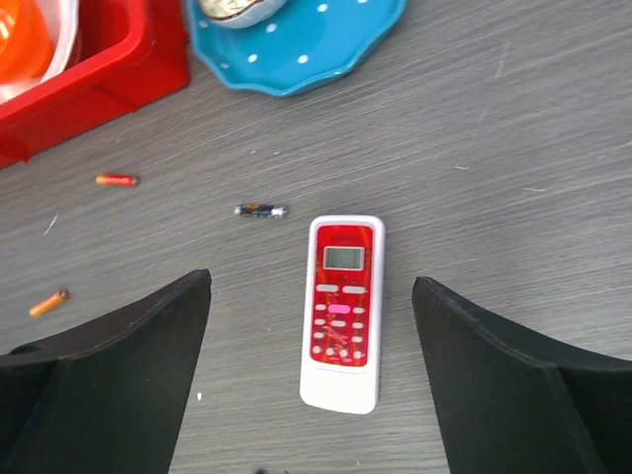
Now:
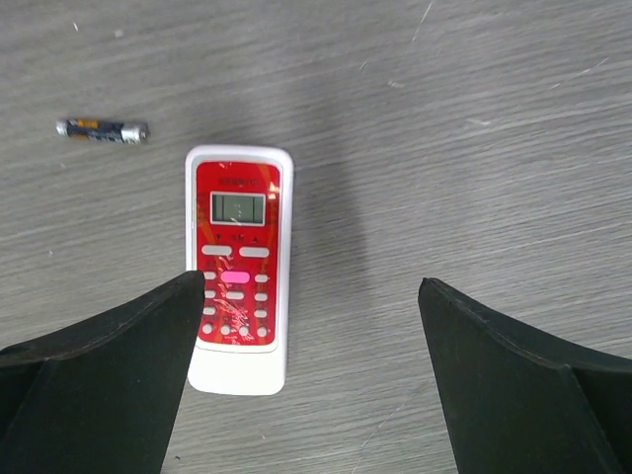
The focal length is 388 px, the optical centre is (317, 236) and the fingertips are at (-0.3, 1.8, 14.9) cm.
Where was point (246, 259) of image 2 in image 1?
[347, 295]
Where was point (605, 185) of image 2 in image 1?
out of view
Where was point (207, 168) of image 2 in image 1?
[324, 230]
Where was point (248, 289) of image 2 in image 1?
[348, 319]
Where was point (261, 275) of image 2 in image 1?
[358, 307]
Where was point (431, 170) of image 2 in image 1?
[496, 229]
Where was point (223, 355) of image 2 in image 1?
[327, 373]
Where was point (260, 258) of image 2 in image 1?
[358, 294]
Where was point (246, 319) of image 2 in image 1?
[346, 343]
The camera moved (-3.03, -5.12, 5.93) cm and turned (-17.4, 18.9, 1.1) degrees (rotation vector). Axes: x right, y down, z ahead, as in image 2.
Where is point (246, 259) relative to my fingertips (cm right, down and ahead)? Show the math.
Same point in image 1: (347, 295)
Lens distortion: small
Corrected for the turn = (347, 295) rotated by (17.4, -18.9, -1.1) degrees = (216, 176)
Shift in y = 176 - 259 = -83 px
Pixels from centre = 176 - 236 = -60 px
Depth = (focal length * move down - pixels from centre * move ahead) / shift = (388 * (-5.12) - (-60) * 5.93) / (-83) = (-1986.56 - (-355.8)) / (-83) = -1630.76 / (-83) = 19.6 cm
Right of the camera = (x - centre x) * depth / focal length = (246 - 317) * 19.6 / 388 = -3.6 cm
Down from the camera = (y - centre y) * depth / focal length = (259 - 236) * 19.6 / 388 = 1.2 cm
From the fingertips = (right, down, depth) - fingertips = (-3.6, 1.2, 19.6) - (-0.3, 1.8, 14.9) = (-3.3, -0.6, 4.7) cm
Would closing now pinch that exact spot? no
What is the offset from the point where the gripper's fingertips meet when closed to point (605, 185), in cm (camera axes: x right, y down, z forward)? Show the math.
Same point in image 1: out of view, so can't triangulate
Depth by eye ~ 20.7 cm
Right of the camera ~ 15.6 cm
Down from the camera ~ -2.8 cm
From the fingertips = (right, down, depth) - fingertips = (15.6, -2.8, 20.7) - (-0.3, 1.8, 14.9) = (15.9, -4.6, 5.8) cm
Would closing now pinch that exact spot? no
